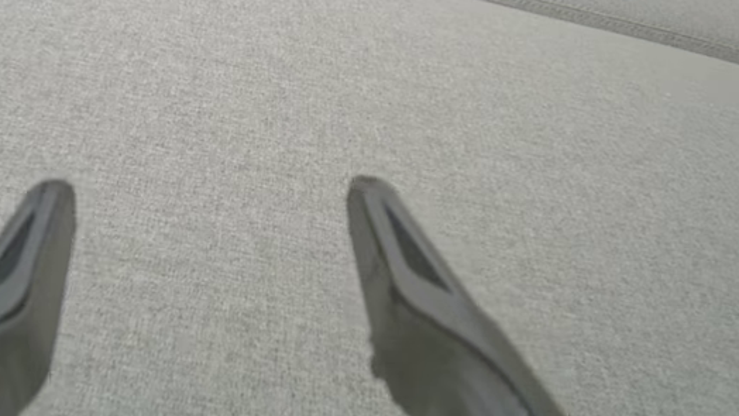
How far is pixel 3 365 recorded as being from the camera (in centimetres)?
7.2

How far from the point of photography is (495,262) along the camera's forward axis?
0.257m

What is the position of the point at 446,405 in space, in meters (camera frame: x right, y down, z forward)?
(0.008, 0.022, 0.082)

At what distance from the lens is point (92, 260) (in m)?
0.197

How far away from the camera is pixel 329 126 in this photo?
284mm

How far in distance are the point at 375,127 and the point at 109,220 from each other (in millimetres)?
125

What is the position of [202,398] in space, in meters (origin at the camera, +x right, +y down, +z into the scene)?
(-0.044, 0.051, 0.182)

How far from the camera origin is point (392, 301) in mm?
88

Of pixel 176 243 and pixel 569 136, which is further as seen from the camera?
pixel 569 136

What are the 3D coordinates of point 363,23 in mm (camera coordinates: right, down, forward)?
(-3, -100, 374)

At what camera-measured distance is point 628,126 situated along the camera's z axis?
1.199 ft

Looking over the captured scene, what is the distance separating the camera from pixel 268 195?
242mm

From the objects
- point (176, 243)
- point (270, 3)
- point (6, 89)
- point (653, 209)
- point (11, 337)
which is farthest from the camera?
point (270, 3)

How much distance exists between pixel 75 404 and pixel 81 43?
167 mm

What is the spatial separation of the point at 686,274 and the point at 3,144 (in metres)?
0.252

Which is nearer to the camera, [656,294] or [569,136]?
[656,294]

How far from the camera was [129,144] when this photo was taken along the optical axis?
9.27 inches

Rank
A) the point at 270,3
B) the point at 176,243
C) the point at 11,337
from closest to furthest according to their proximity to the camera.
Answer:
the point at 11,337 < the point at 176,243 < the point at 270,3

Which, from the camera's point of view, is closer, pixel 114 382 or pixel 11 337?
pixel 11 337

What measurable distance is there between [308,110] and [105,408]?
0.505ft

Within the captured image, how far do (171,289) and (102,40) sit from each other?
0.137 m

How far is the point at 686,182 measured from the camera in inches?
13.31

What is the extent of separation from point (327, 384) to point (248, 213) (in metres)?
0.064
